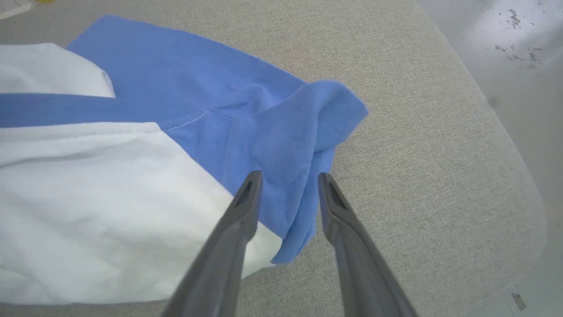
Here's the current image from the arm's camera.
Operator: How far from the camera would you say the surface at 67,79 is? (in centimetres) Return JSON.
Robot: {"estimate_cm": 17}
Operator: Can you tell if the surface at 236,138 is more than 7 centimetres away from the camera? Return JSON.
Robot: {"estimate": true}
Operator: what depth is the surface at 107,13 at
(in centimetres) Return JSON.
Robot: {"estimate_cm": 24}
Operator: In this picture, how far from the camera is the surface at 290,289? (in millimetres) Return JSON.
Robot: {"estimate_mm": 153}
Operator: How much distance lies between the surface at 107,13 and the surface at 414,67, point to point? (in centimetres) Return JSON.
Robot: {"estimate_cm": 34}
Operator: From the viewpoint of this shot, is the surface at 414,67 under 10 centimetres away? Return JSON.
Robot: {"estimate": false}
